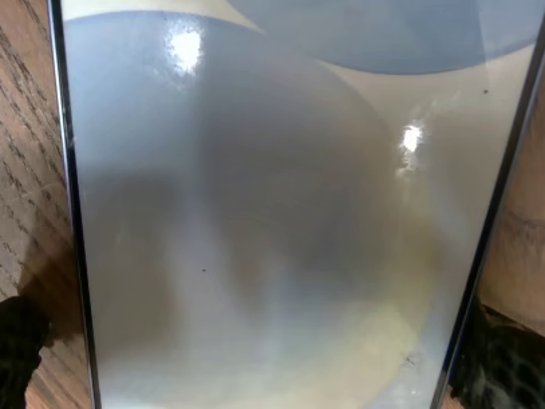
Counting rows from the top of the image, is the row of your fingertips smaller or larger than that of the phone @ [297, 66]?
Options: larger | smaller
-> larger
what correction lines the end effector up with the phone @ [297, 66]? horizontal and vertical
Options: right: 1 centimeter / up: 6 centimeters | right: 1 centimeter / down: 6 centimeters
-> right: 1 centimeter / up: 6 centimeters
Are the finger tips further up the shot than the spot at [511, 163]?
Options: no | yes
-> no
